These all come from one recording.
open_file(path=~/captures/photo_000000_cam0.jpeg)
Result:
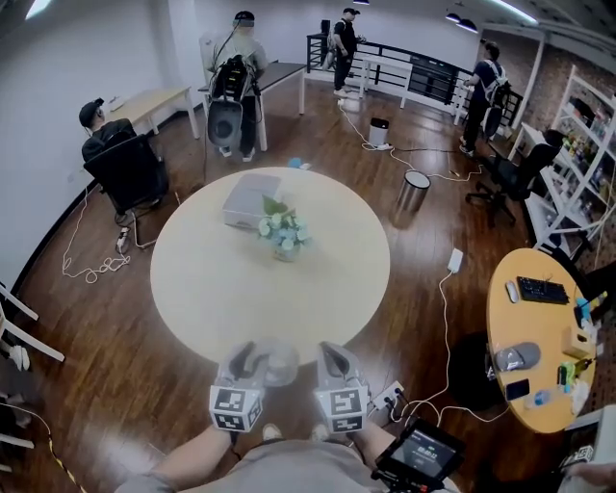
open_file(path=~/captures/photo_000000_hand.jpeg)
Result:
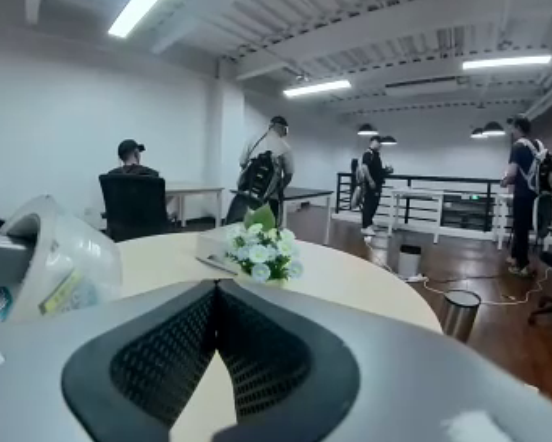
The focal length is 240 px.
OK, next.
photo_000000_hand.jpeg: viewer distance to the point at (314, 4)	218cm
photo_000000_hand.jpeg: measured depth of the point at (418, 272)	250cm
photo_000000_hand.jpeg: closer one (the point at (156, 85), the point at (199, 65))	the point at (156, 85)
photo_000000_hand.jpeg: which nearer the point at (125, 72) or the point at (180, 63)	the point at (125, 72)
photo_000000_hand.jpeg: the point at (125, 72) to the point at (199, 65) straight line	135cm
